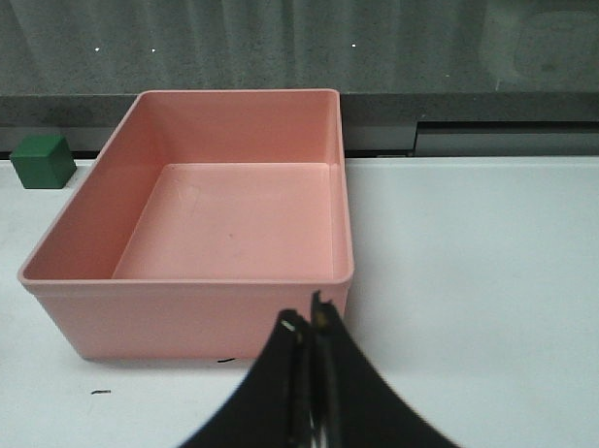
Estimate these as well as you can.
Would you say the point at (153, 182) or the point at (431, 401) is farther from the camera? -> the point at (153, 182)
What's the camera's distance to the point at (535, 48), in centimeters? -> 68.5 cm
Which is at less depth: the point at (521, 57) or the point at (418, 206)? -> the point at (418, 206)
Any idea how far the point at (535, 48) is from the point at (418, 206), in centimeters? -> 33.0 cm
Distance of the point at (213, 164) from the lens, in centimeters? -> 63.3 cm
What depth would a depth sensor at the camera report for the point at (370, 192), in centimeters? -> 58.3 cm
